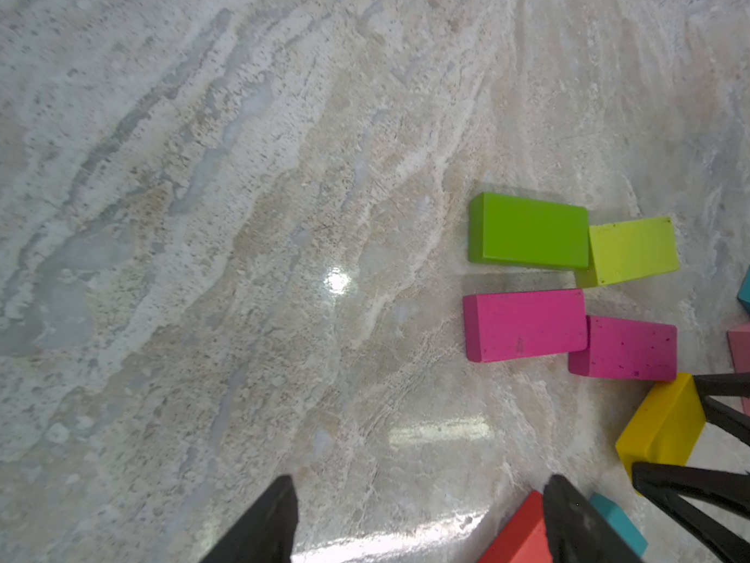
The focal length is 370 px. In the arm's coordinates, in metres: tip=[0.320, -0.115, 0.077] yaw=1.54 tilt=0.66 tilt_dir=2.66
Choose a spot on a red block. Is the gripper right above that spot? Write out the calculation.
Red block: at (508, 560)
Spot straight below the gripper: (373, 425)
Offset right in the image ≈ 0.058 m
Offset up in the image ≈ -0.055 m
Image right, in the arm's axes = (cos(yaw), sin(yaw)) = (cos(1.54), sin(1.54)) = (0.031, 1.000)
Image up, in the arm's axes = (-sin(yaw), cos(yaw)) = (-1.000, 0.031)
Move = offset right × image right + offset up × image up = 0.058 × (0.031, 1.000) + (-0.055) × (-1.000, 0.031) = (0.057, 0.056) m
New position = tip + move = (0.320, -0.115) + (0.057, 0.056) = (0.377, -0.059) m
Length of the move = √(0.057² + 0.056²) = 0.080 m
Lined up (within 0.02 m)? 0.080 ≥ 0.02, so no
